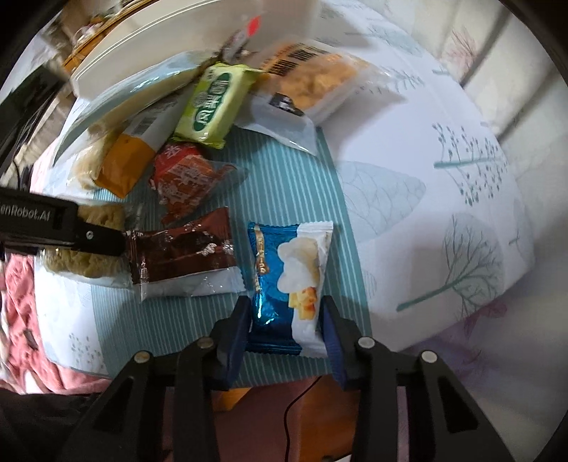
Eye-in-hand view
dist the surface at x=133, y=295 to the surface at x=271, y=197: 0.14 metres
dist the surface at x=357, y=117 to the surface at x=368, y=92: 0.04 metres
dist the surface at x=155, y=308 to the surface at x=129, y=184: 0.10 metres
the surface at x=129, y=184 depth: 0.13 metres
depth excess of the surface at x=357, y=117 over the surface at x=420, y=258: 0.02 metres
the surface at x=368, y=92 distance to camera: 0.17 metres
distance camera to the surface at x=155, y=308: 0.14 metres
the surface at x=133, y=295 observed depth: 0.15 metres
